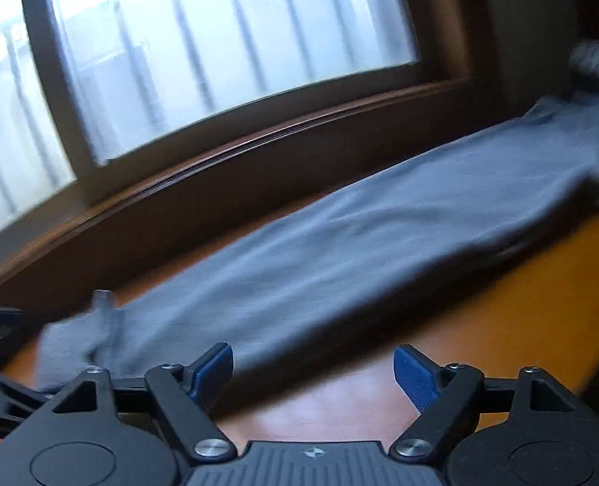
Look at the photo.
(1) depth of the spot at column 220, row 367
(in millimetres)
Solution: 112 millimetres
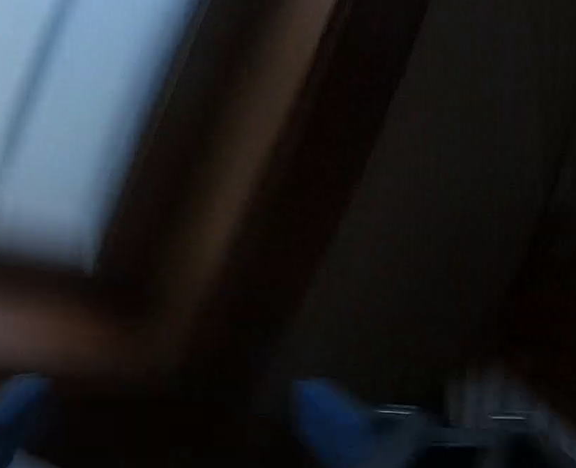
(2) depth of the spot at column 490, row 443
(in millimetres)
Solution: 87 millimetres
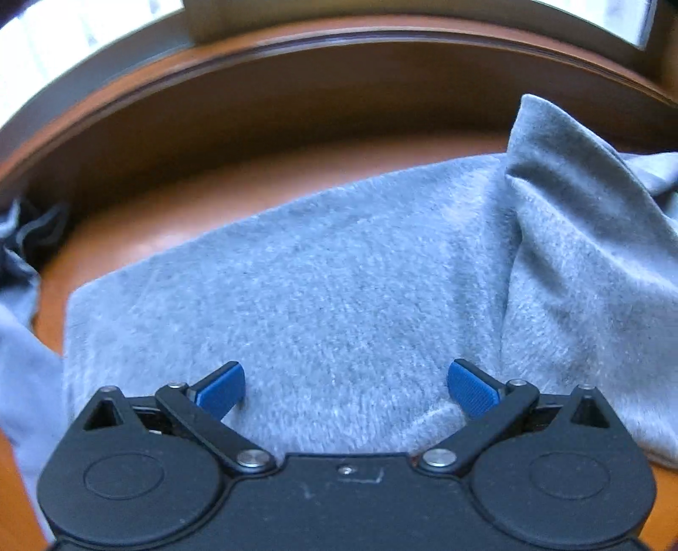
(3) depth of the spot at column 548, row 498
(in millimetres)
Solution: 42 millimetres
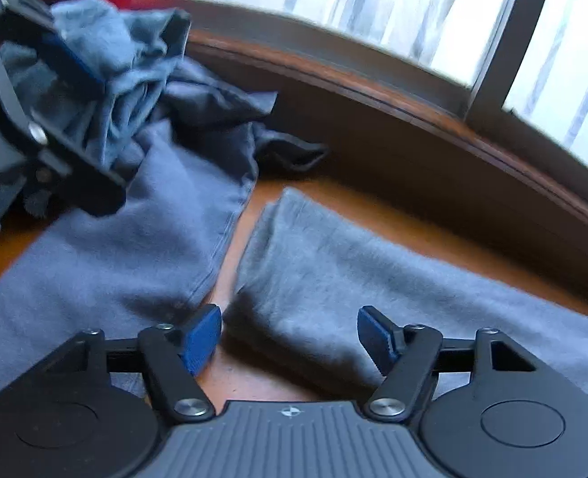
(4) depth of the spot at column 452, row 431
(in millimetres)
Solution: 48 millimetres
